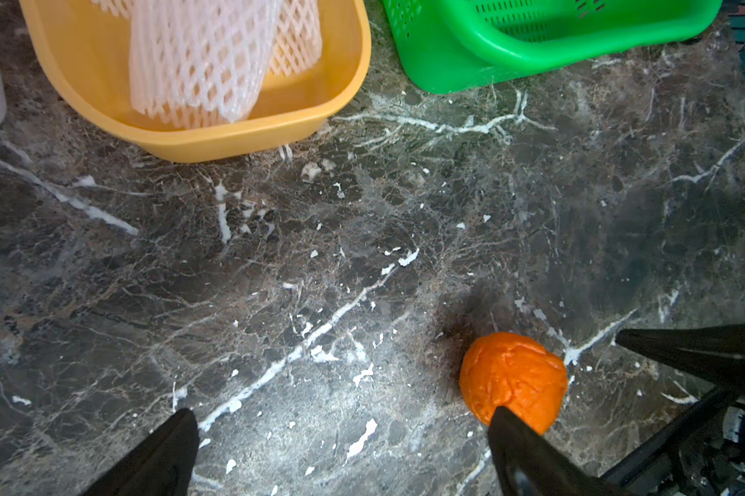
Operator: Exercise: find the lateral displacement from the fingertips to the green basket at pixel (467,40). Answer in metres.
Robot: Right: 0.069 metres
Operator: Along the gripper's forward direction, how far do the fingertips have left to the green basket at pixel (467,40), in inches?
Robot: Around 5.2 inches
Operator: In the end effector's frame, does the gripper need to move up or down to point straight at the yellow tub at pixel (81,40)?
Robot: Up
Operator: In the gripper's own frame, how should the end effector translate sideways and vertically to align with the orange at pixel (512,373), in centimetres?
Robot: Right: 11.5 centimetres / down: 6.9 centimetres
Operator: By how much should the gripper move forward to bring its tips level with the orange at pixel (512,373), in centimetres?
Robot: Around 8.2 centimetres
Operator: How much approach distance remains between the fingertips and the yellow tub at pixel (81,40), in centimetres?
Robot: Around 13.6 centimetres
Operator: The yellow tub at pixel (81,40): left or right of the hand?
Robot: Left
